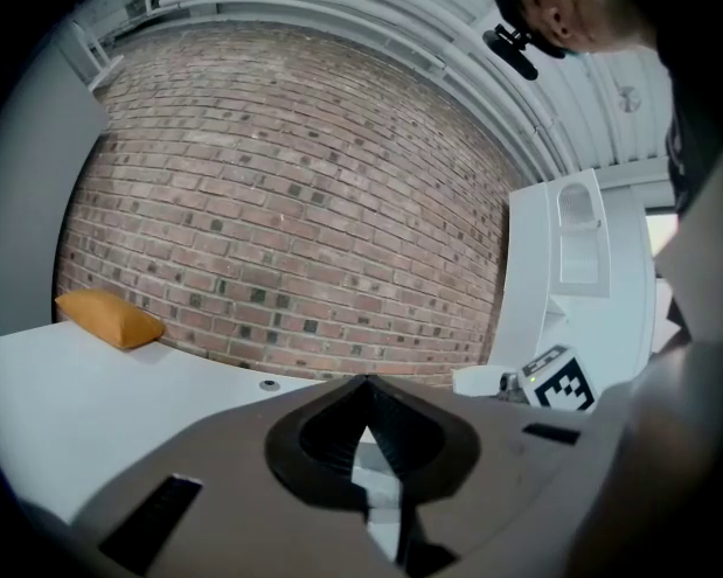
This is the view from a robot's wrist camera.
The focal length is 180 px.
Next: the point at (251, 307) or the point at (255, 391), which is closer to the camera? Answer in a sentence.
I'd say the point at (255, 391).

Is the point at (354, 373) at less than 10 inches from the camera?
no

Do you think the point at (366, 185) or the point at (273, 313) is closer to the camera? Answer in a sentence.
It's the point at (273, 313).

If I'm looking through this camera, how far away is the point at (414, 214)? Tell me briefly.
26.0 inches or so.

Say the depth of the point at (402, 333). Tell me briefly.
Estimated at 26.3 inches.

